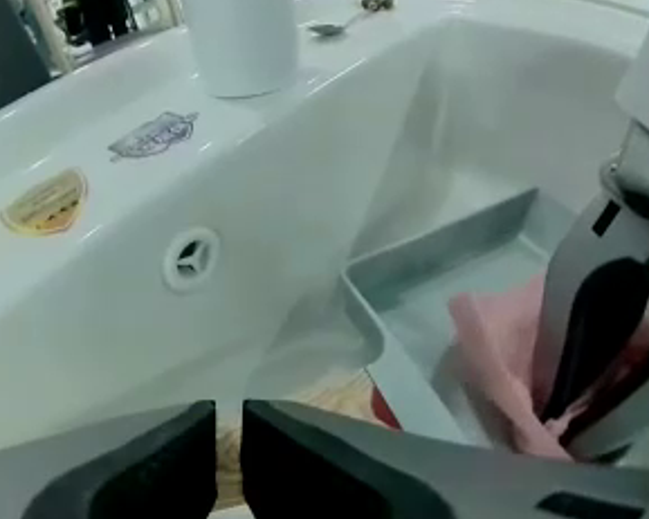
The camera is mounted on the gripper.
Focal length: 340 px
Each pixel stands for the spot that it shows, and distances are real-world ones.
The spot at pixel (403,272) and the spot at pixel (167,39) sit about 21.1 cm from each other.
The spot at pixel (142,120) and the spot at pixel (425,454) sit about 17.0 cm from each other.
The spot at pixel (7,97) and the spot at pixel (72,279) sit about 39.4 cm from each other.
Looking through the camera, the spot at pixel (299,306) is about 20.5 cm away.
